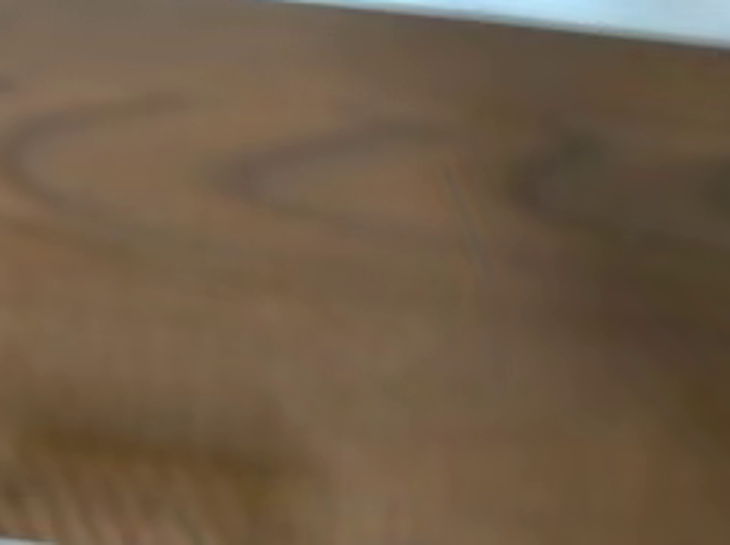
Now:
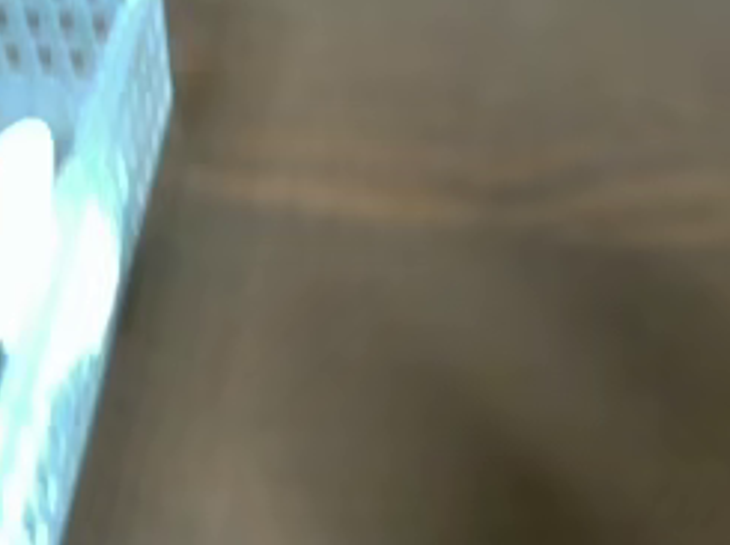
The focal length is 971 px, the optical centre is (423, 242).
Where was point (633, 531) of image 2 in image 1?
out of view
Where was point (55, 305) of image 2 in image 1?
out of view
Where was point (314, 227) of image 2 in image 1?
out of view
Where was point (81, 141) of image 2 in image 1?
out of view
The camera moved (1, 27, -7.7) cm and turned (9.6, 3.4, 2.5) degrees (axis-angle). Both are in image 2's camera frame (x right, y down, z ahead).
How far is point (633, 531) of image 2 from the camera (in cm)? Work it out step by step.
Same point in image 1: out of view, so can't triangulate
Depth by eye ≈ 32.1 cm
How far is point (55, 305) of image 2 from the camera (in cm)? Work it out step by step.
Same point in image 1: out of view, so can't triangulate
Depth by eye ≈ 26.6 cm
